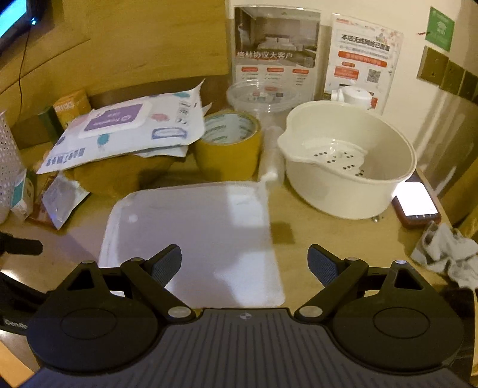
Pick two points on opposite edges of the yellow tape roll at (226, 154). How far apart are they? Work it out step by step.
True size ≈ 8.1 cm
Edges: (195, 145), (260, 145)
Size in the image = 260 - 195 = 65 px
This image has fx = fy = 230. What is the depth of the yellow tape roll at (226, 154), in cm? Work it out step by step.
Depth = focal length · true size / size in the image = 230 · 8.1 / 65 = 28.7 cm
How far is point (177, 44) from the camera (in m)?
0.297
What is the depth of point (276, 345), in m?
0.044
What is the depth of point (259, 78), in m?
0.380
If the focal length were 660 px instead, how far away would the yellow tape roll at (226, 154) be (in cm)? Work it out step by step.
Depth = focal length · true size / size in the image = 660 · 8.1 / 65 = 82.2 cm
